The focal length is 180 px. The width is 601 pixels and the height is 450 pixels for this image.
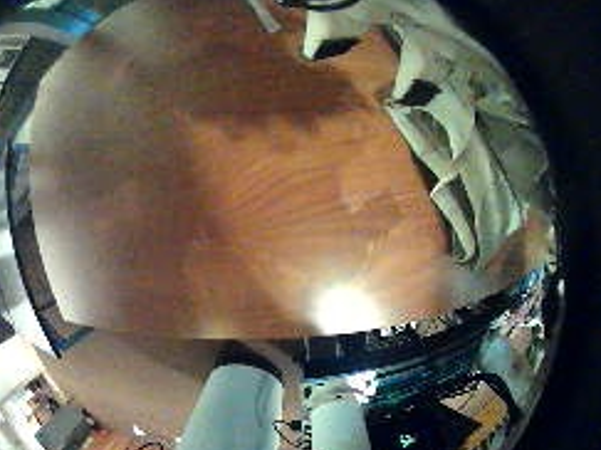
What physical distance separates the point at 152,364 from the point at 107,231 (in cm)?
159.6

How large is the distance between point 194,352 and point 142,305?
1159 millimetres

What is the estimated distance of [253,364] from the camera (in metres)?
0.942

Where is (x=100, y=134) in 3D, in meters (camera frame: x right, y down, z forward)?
(-0.223, -0.131, 0.129)

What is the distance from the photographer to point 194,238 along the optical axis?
6.13 inches

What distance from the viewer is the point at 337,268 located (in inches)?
6.83

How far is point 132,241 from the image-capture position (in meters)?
0.147

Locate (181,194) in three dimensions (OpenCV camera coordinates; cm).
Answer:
(-10.8, -3.4, 15.1)

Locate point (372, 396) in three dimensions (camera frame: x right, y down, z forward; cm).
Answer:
(17.0, 31.0, 26.5)

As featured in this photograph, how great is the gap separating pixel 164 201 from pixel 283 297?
15.2 cm

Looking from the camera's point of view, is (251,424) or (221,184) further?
(251,424)

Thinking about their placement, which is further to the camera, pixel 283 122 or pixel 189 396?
pixel 189 396

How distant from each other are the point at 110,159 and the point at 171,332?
8.99 inches

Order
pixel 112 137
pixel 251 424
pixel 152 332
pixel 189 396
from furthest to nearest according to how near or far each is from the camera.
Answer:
pixel 189 396
pixel 251 424
pixel 152 332
pixel 112 137

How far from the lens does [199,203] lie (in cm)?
15.4

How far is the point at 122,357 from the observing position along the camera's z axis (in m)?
0.820

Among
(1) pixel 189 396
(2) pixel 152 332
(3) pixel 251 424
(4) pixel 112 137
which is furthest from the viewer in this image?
(1) pixel 189 396

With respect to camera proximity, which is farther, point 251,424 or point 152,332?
point 251,424

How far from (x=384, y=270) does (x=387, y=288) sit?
19 millimetres

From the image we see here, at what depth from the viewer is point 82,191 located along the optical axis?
130 millimetres

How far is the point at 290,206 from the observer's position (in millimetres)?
164

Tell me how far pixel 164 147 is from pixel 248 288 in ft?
0.540

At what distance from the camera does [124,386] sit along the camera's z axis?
83.3cm
